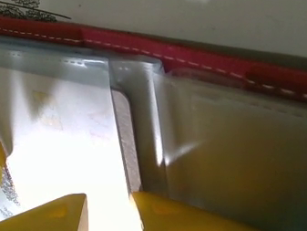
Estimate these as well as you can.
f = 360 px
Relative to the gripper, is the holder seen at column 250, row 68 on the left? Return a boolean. false
